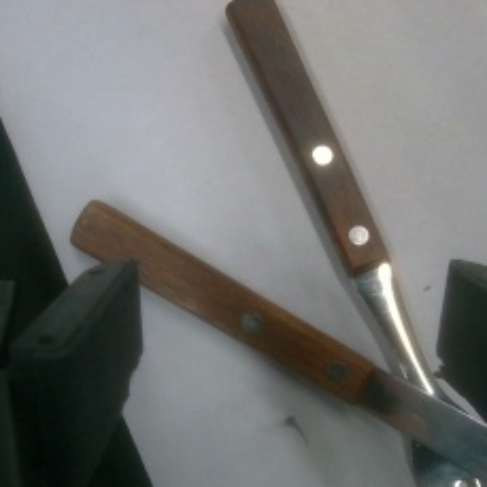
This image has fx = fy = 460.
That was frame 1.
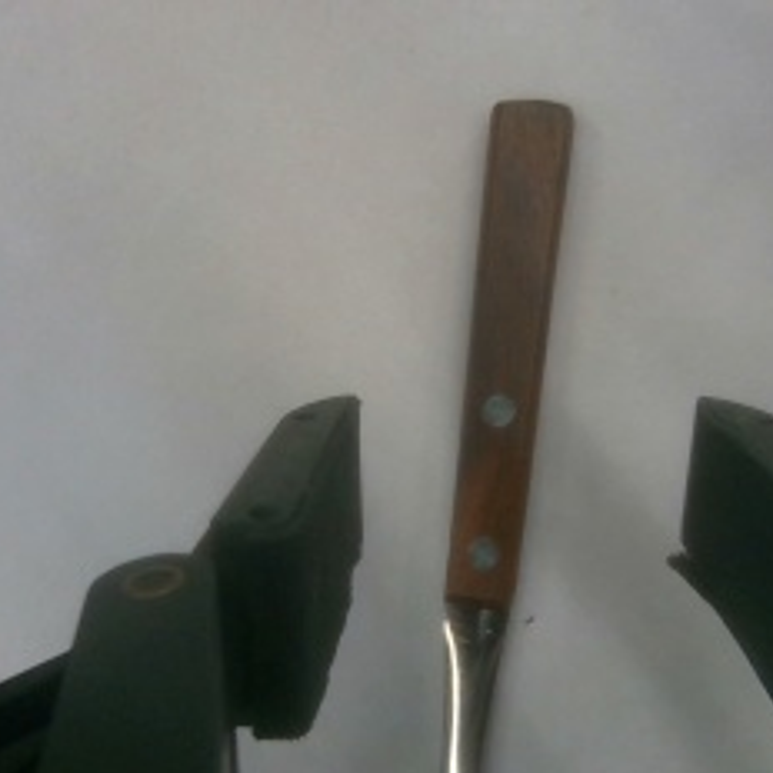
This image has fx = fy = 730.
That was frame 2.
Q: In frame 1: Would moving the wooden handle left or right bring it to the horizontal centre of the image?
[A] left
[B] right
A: B
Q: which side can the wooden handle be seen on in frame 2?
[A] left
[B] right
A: B
